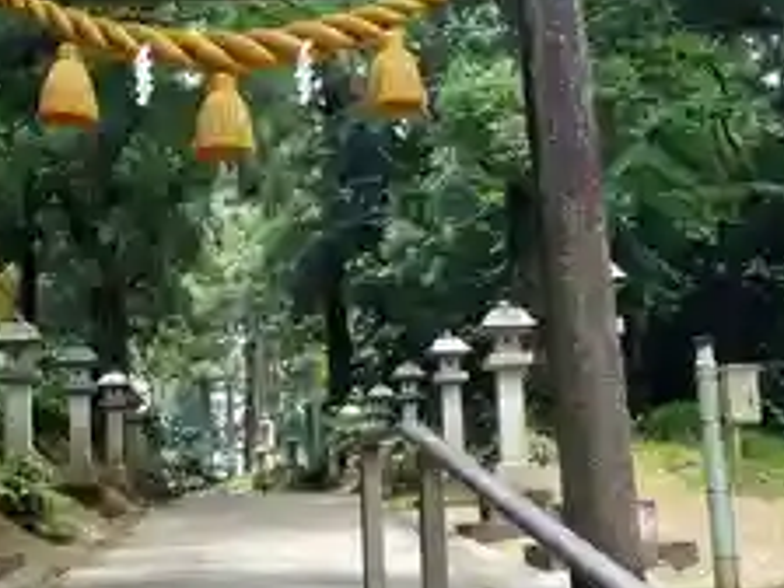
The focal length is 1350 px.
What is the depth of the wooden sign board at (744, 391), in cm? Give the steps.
Endpoints: (740, 363), (742, 427)
Real size ≈ 32.1 cm
Apparent size = √((742 − 740)² + (427 − 363)²) = 64 px
Depth = focal length × real size / apparent size = 1350 × 32.1 / 64 = 677.1 cm
